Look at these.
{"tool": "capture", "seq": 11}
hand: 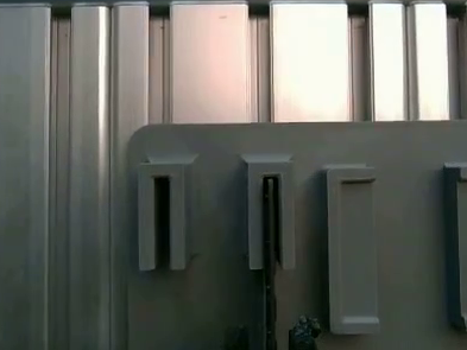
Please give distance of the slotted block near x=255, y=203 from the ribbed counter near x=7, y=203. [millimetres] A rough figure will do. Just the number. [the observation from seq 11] 99
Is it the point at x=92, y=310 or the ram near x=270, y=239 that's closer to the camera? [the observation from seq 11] ram near x=270, y=239
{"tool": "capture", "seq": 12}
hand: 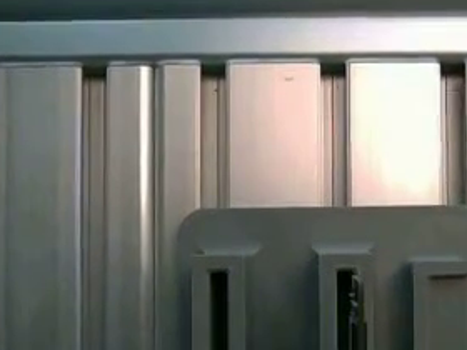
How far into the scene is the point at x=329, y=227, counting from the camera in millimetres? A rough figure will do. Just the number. 207
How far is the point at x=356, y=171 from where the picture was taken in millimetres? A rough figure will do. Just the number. 215
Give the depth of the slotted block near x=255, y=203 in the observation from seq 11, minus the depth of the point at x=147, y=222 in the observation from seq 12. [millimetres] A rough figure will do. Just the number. -61
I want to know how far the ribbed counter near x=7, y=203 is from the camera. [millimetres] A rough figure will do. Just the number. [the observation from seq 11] 185
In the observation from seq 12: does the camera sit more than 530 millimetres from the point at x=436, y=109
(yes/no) No
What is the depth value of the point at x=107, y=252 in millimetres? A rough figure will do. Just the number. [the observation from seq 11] 185
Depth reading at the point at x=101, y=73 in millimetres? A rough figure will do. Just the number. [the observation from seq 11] 183
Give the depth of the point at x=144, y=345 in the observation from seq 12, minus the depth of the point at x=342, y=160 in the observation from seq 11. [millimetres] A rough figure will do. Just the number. 38
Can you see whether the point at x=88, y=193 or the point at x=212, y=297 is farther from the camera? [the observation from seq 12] point at x=88, y=193
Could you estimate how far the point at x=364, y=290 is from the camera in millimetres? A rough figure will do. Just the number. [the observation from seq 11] 173
